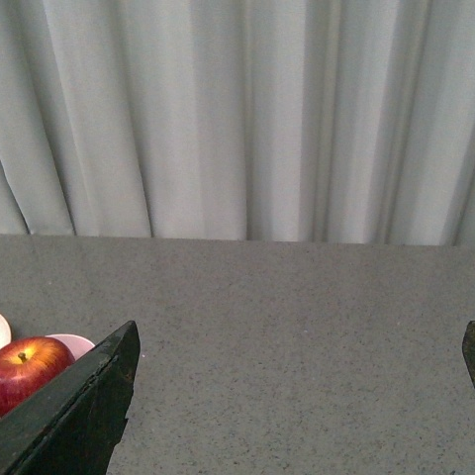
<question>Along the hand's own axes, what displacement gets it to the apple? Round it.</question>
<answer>22 cm left / 20 cm down / 17 cm forward</answer>
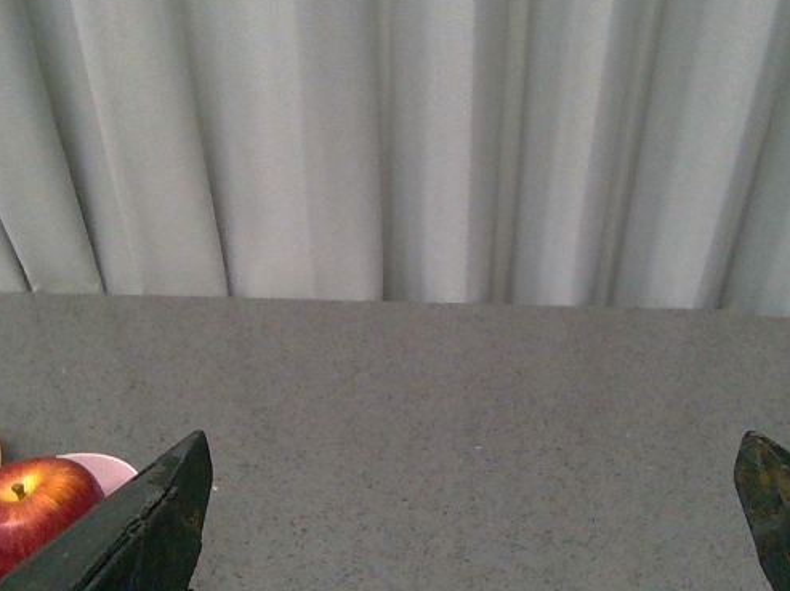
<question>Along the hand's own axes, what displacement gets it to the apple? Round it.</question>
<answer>22 cm left / 20 cm down / 17 cm forward</answer>
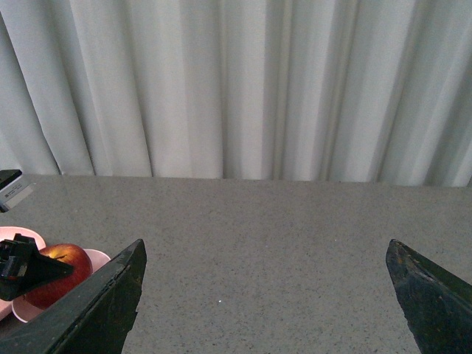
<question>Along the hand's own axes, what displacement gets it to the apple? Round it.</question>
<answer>22 cm left / 20 cm down / 20 cm forward</answer>
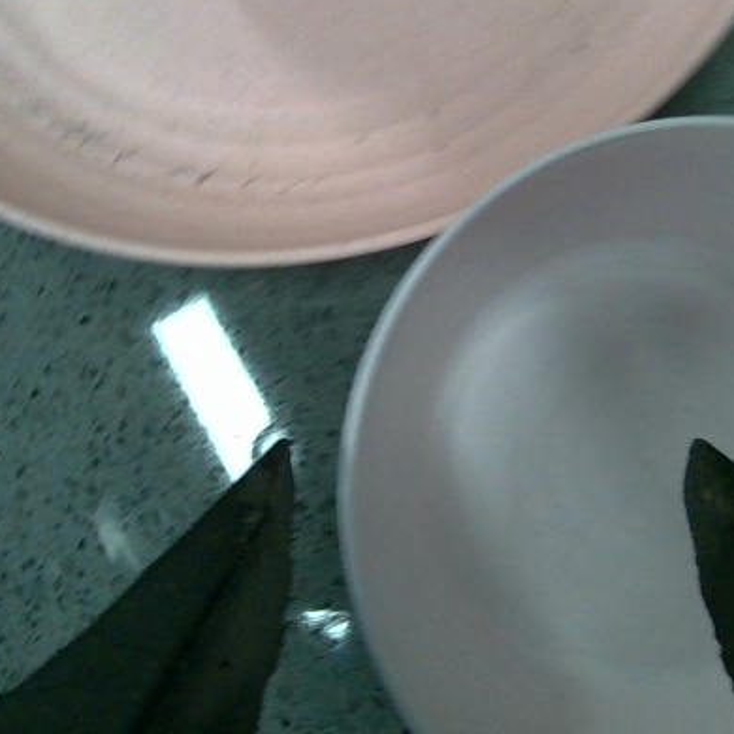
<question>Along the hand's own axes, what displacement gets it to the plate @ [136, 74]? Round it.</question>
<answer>7 cm left / 3 cm up / 9 cm forward</answer>
